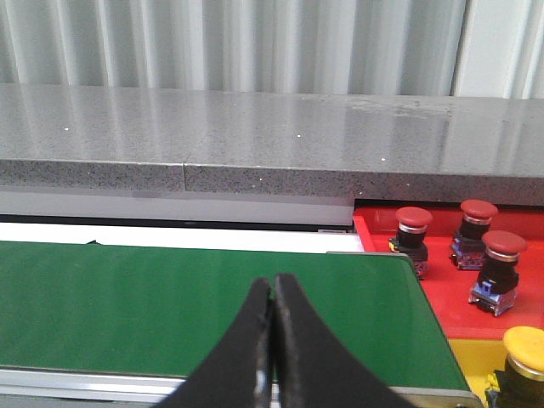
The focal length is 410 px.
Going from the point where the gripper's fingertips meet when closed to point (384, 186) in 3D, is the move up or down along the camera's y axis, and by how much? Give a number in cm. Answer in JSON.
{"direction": "up", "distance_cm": 4.2}

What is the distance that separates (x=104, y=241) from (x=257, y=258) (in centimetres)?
25.6

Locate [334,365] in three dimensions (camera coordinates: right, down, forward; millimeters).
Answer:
(10, 29, 71)

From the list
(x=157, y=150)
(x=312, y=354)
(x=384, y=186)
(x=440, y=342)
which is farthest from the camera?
(x=157, y=150)

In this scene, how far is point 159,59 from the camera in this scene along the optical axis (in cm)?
104.4

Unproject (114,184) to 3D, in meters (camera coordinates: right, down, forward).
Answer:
(-0.208, -0.013, 0.539)

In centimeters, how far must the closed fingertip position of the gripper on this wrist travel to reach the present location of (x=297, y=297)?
2.0

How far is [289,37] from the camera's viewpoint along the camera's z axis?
39.14 inches

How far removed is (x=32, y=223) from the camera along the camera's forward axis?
579 millimetres

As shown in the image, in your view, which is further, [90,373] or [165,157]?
[165,157]

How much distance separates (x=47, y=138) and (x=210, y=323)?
18.23 inches

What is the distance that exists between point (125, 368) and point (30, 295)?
0.382 ft

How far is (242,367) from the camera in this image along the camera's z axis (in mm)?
71

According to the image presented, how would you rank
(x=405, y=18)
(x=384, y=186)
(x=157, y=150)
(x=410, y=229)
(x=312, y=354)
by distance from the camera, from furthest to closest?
(x=405, y=18)
(x=157, y=150)
(x=384, y=186)
(x=410, y=229)
(x=312, y=354)

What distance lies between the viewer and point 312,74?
1049 mm

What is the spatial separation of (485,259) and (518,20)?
2.588 feet

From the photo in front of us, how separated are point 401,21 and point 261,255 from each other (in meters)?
0.830

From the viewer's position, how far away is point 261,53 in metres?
1.039

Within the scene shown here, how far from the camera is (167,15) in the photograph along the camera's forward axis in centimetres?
100.6

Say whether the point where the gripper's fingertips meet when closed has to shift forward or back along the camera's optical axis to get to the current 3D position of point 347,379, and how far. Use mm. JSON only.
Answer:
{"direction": "back", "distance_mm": 50}

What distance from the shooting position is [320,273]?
34.6 centimetres

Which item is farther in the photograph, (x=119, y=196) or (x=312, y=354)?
(x=119, y=196)

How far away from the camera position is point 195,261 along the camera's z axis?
36.0 centimetres

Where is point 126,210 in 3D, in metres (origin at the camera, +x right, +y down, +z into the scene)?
(-0.202, 0.021, 0.567)

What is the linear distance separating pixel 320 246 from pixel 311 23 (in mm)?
674

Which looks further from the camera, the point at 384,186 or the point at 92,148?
the point at 92,148

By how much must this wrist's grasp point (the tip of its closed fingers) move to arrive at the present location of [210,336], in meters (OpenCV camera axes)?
(-0.044, 0.062, 0.159)
